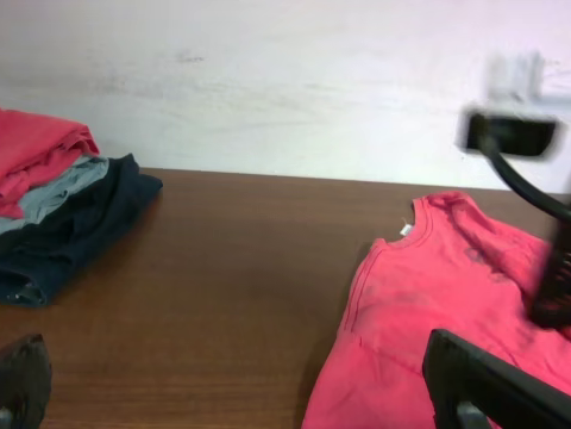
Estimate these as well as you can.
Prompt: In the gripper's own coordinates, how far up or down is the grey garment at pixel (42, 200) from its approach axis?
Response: It's 0.090 m down.

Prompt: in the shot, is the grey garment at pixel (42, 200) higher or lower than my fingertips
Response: The grey garment at pixel (42, 200) is higher in the shot.

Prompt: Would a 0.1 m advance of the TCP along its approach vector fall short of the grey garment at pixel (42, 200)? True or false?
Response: true

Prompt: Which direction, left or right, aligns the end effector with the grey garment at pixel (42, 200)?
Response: Left for the grey garment at pixel (42, 200).

